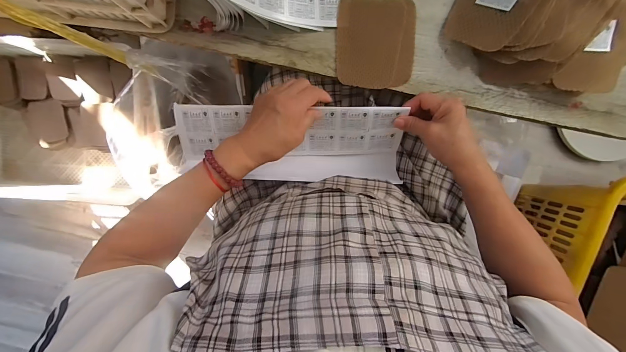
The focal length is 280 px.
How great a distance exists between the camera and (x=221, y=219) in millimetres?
435

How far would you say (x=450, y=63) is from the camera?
415 millimetres

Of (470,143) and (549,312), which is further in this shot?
(470,143)

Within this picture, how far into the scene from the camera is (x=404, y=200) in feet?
1.27

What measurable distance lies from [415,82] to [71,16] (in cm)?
50.7

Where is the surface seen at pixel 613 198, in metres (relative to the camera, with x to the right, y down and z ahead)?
(0.615, 0.046, 0.570)

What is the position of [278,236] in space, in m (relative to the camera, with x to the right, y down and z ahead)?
(-0.030, 0.053, 0.245)

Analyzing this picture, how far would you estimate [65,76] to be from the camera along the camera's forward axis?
83.4cm

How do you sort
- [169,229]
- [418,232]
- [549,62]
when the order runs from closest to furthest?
[418,232] → [169,229] → [549,62]

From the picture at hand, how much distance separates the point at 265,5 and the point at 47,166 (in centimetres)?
111.9

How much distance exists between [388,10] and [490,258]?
37.0cm

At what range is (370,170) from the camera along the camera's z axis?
45.2 cm

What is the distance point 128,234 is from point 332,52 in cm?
35.5

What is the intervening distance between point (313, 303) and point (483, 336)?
0.413ft

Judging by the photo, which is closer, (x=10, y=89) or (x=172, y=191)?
(x=172, y=191)

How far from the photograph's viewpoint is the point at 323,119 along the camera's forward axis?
39.3 centimetres

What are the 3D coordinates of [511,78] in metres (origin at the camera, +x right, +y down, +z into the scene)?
(0.283, -0.139, 0.397)

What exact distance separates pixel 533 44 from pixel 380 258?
14.09 inches

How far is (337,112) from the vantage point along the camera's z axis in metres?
0.39

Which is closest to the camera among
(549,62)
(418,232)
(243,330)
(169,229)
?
(243,330)

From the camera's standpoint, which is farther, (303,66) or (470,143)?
(303,66)

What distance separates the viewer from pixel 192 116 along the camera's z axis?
1.304 feet

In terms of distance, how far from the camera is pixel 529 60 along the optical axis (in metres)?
0.37
